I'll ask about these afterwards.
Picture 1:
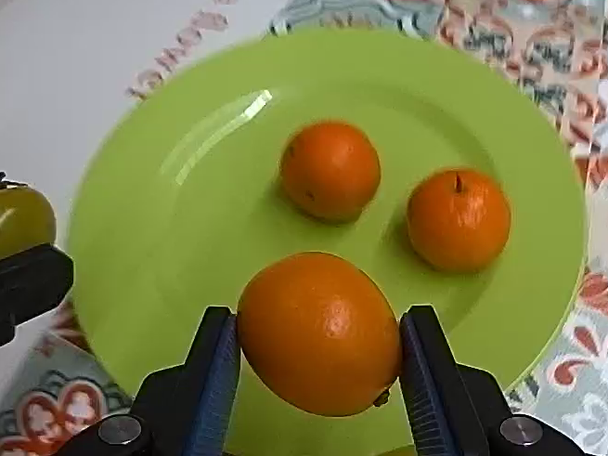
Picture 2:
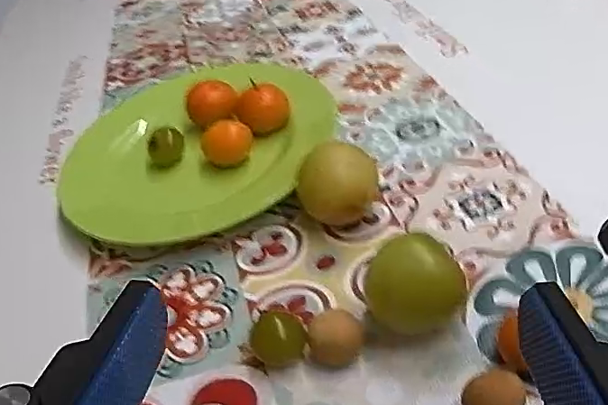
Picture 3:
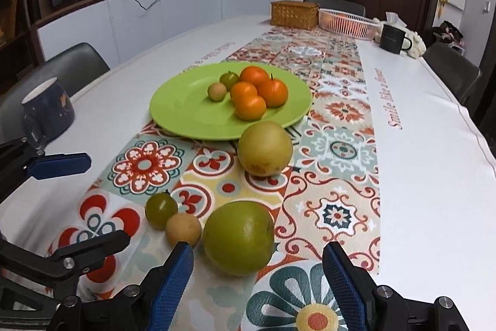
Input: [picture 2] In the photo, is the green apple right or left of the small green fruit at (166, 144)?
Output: right
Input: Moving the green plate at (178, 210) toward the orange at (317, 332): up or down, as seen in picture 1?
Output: down
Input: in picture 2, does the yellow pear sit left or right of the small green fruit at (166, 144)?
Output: right
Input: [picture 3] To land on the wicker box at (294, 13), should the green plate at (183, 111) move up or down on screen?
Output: up
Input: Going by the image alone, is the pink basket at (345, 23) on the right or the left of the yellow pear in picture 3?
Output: right
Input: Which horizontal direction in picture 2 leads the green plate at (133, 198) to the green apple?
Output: right
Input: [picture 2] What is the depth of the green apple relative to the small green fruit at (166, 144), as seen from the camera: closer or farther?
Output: closer
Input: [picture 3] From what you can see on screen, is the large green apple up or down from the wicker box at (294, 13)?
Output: down
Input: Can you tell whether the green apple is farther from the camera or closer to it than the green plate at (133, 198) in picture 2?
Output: closer
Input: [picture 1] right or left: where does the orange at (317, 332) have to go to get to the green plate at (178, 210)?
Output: left
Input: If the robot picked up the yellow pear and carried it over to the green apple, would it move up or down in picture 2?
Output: down
